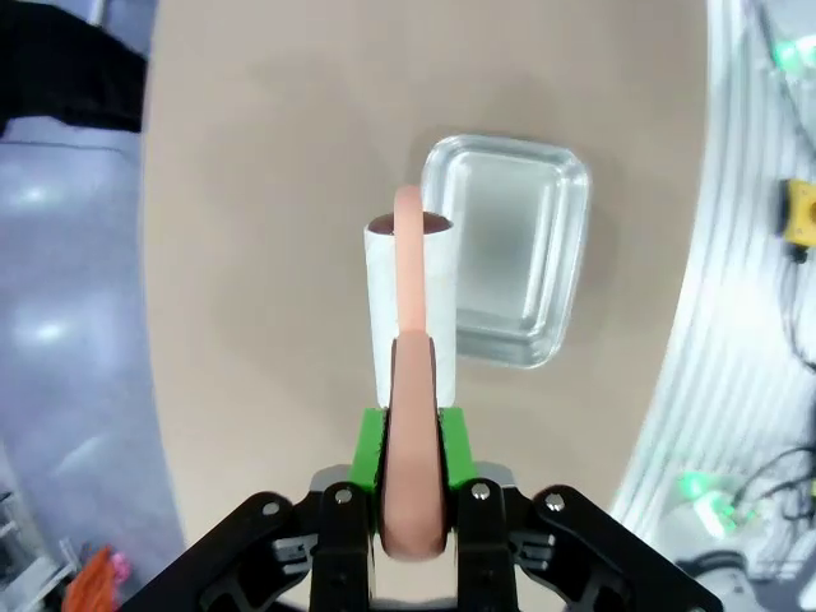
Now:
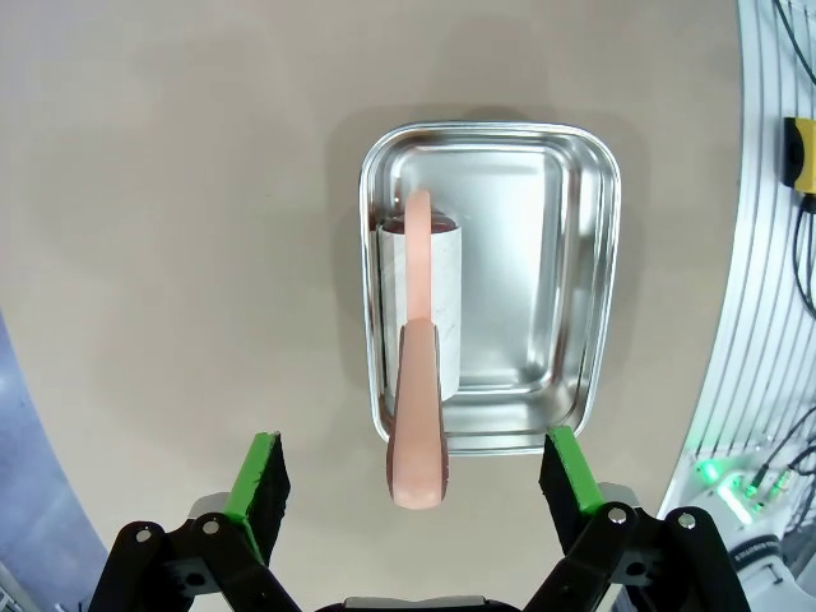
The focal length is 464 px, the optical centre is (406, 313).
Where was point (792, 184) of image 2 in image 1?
[781, 236]
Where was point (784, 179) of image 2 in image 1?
[776, 232]
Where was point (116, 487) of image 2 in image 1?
[198, 375]
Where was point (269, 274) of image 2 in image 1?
[363, 223]
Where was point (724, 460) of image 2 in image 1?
[708, 478]
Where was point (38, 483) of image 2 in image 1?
[82, 424]
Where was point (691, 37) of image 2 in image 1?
[668, 102]
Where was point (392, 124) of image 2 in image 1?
[457, 140]
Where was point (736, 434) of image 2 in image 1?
[721, 456]
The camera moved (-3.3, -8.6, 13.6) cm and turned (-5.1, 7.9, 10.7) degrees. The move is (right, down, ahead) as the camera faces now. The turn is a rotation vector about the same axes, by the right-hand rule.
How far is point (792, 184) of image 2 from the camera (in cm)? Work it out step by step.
In image 1: (781, 236)
Lens distortion: too large to triangulate
Depth ≈ 36.8 cm
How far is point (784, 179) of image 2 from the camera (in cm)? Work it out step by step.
In image 1: (776, 232)
Lens distortion: too large to triangulate
Depth ≈ 37.8 cm
